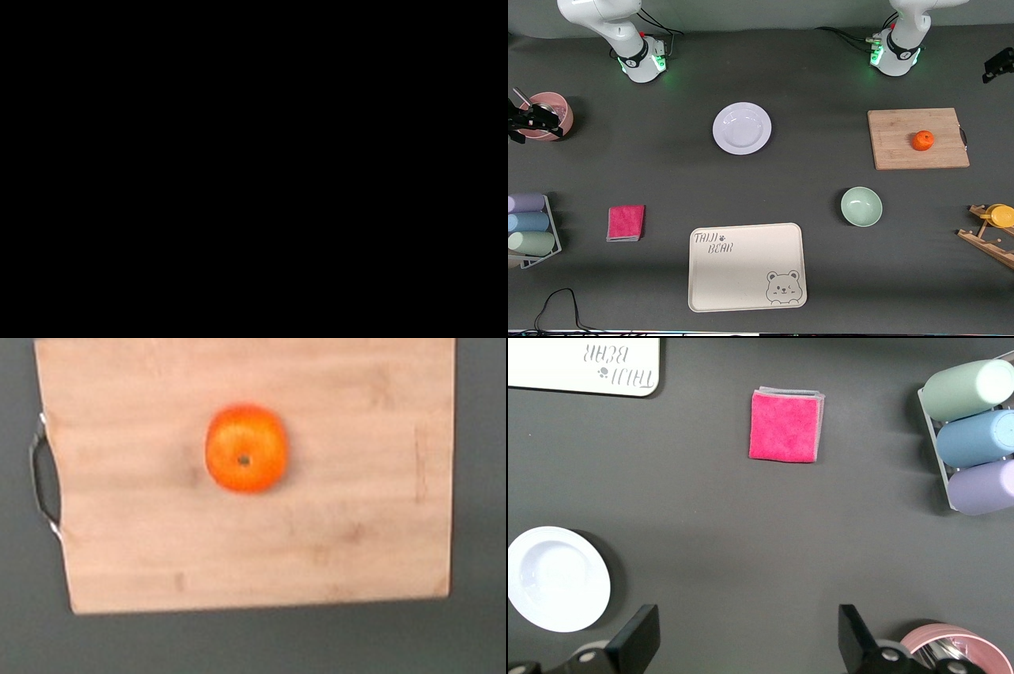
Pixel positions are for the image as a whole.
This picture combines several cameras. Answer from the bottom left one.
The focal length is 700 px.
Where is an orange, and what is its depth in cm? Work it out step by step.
Location: (247, 448)
Edges: (247, 405), (247, 493)
Span in pixels = 493 − 405 = 88 px
Real span ≈ 6.8 cm
Depth = focal length × real span / span in pixels = 700 × 6.8 / 88 = 54.1 cm
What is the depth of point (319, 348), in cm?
55.0
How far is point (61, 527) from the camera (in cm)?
59.2
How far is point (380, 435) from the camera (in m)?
0.57
